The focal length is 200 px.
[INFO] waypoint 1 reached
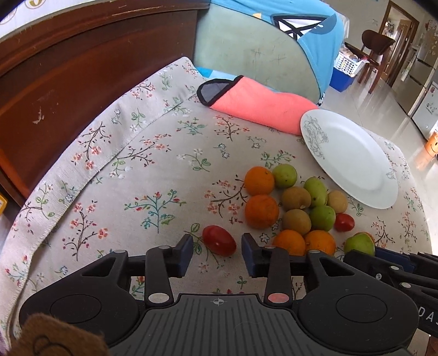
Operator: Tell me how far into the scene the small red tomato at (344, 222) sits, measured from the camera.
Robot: Roughly 18.9 cm.
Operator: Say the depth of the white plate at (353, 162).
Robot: Roughly 27.2 cm.
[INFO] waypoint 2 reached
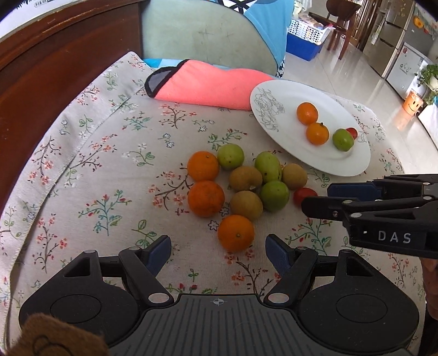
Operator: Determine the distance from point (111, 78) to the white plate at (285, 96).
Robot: Roughly 28.7 cm.
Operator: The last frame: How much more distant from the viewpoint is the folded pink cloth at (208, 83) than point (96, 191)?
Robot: Roughly 8.9 cm.
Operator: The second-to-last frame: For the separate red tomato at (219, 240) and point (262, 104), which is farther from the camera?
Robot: Point (262, 104).
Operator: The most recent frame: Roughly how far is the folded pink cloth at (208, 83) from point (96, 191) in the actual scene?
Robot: Roughly 21.2 cm.
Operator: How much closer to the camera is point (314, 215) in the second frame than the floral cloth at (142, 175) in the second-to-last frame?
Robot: 4.6 cm.
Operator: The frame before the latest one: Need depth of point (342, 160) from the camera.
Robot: Roughly 26.8 cm.
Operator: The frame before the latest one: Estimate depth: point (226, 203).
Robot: Roughly 20.1 cm.
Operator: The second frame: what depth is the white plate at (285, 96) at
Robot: Roughly 29.8 cm.
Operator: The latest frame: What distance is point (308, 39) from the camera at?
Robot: Roughly 122.1 cm.
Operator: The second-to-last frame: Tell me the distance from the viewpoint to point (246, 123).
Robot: Roughly 29.0 cm.
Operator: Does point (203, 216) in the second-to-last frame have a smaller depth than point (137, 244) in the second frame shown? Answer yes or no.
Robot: No.
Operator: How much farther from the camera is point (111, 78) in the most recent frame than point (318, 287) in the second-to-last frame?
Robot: 20.1 cm.
